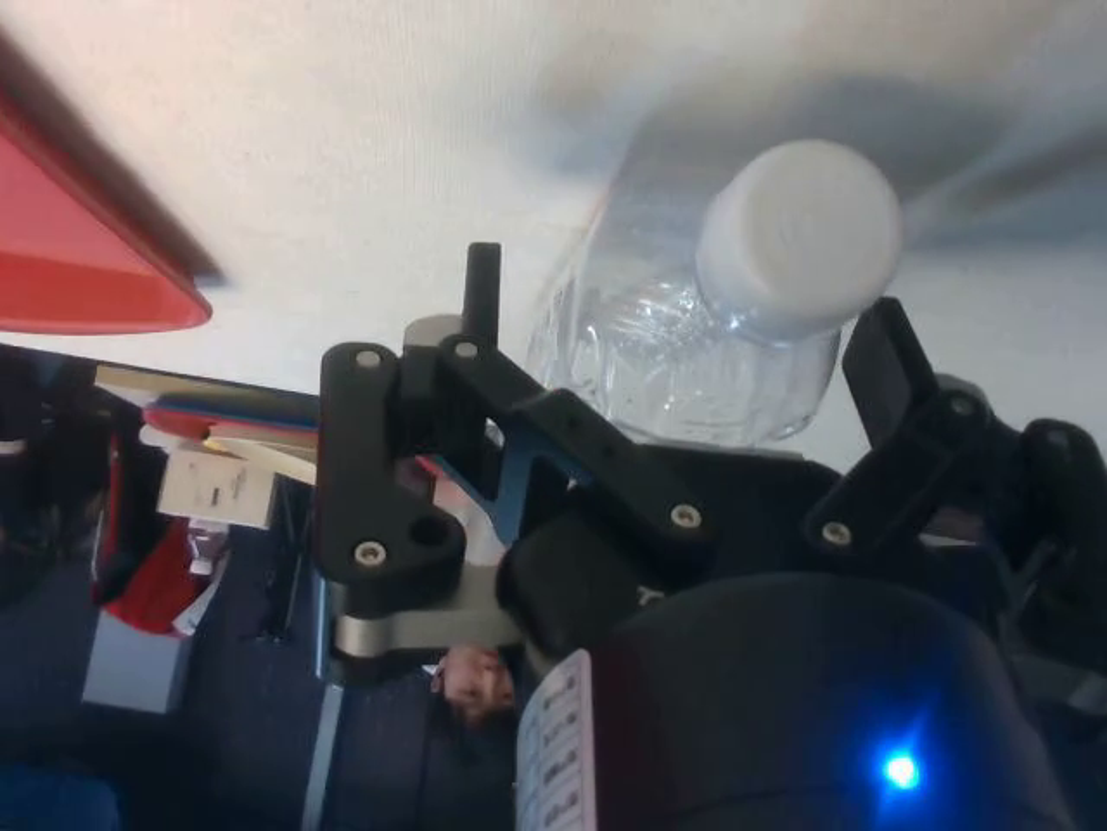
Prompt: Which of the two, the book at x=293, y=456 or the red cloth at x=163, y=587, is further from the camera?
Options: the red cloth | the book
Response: the red cloth

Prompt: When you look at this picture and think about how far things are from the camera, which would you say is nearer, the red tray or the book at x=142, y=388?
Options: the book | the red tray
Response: the red tray

